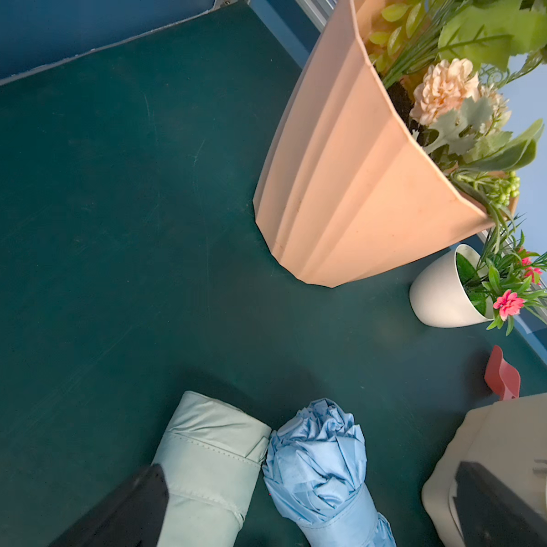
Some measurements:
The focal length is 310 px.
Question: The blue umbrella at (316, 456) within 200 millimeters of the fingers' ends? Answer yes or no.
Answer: yes

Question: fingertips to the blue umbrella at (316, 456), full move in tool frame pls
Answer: 4 millimeters to the right, 102 millimeters down, 78 millimeters forward

